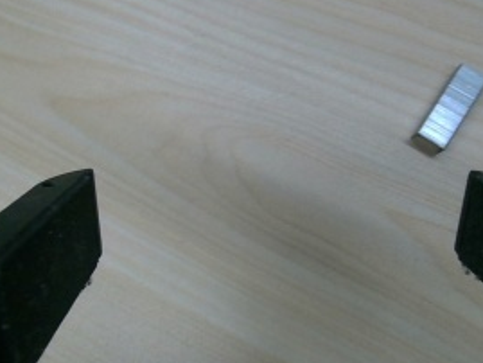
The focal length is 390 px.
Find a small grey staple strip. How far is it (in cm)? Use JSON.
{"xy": [467, 83], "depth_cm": 15.8}
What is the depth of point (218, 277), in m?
0.159
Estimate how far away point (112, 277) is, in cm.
16.3
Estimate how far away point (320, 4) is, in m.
0.182
